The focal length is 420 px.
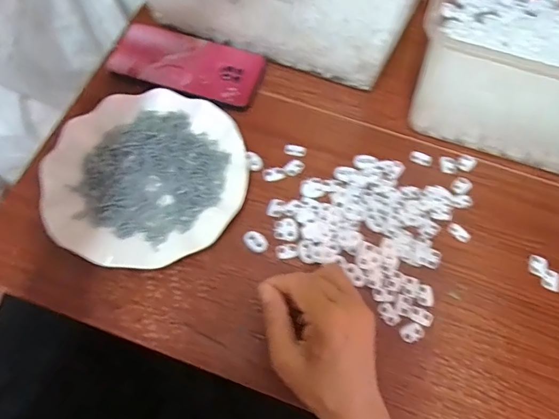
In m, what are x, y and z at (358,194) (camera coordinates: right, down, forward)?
(0.078, -0.014, 0.414)

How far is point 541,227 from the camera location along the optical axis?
0.414 meters

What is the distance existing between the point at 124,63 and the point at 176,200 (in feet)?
0.596

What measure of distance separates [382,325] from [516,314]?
0.124 m

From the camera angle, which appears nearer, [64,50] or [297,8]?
[297,8]

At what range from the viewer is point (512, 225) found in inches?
16.33

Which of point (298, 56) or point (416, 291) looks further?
point (298, 56)

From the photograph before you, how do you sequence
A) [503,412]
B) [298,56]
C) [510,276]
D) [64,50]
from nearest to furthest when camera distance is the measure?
[503,412] < [510,276] < [298,56] < [64,50]

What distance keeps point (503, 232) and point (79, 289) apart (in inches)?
15.91

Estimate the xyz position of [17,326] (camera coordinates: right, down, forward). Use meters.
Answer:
(-0.292, 0.130, 0.467)

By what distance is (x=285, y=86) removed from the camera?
1.559 feet

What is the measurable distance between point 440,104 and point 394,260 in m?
0.172

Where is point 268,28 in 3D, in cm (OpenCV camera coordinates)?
(-1.3, -20.2, 46.9)

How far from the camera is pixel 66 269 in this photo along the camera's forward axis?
0.387 m

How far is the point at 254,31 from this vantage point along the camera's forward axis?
18.46 inches

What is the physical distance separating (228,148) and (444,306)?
9.94 inches

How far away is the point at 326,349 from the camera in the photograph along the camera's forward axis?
296 mm

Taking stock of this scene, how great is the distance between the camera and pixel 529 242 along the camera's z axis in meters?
0.408

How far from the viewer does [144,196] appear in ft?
1.318

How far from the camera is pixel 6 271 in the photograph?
0.381m

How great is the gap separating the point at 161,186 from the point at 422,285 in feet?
0.865

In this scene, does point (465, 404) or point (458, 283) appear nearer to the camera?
point (465, 404)

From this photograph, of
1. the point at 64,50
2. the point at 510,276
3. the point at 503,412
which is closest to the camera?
the point at 503,412
